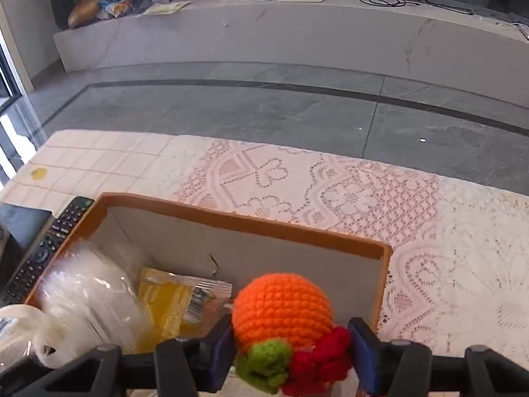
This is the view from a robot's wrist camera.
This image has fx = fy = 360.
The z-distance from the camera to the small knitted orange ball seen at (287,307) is 11.5 centimetres.
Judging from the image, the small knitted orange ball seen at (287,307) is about 3.3 centimetres long.
